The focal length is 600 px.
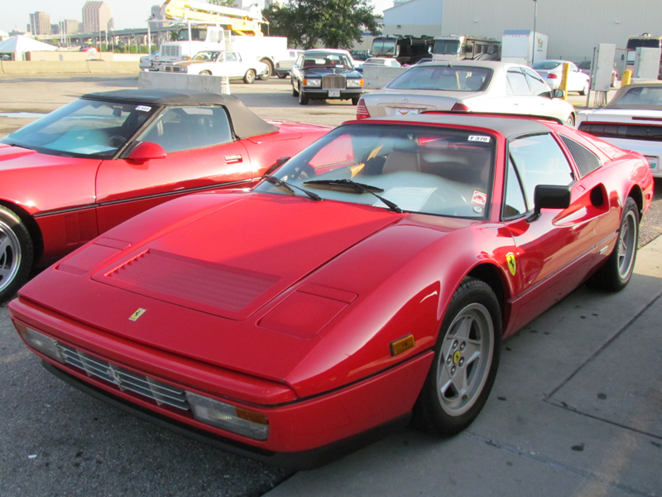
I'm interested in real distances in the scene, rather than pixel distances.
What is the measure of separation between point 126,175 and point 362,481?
9.77 feet

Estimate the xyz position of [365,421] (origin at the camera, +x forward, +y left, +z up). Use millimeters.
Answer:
(2002, -114, -571)

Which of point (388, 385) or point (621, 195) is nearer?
point (388, 385)

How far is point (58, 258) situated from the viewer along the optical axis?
4.14 meters

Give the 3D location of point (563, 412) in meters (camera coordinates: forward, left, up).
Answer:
(2.70, -1.04, -0.73)

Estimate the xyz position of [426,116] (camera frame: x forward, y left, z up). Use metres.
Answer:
(3.49, -0.55, 0.76)

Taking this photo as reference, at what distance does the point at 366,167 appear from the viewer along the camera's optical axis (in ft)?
10.7

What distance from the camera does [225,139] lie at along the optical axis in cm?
514

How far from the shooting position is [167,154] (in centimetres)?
468

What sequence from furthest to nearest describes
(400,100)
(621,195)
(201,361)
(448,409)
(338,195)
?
(400,100)
(621,195)
(338,195)
(448,409)
(201,361)

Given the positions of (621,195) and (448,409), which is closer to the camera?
(448,409)

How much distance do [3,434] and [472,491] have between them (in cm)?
186

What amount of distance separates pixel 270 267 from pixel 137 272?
0.54 m

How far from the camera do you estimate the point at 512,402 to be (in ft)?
9.10

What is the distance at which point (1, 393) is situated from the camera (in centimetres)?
276

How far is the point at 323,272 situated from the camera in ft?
7.51

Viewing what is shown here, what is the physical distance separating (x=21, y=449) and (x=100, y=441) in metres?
0.29

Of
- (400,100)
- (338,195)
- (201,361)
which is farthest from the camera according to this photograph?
(400,100)

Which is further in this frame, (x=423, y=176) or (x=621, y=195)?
(x=621, y=195)

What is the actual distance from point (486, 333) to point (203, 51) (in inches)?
1049

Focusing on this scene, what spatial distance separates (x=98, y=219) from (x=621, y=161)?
3.62 metres

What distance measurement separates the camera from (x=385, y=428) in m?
2.08

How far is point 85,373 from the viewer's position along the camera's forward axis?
7.38 feet
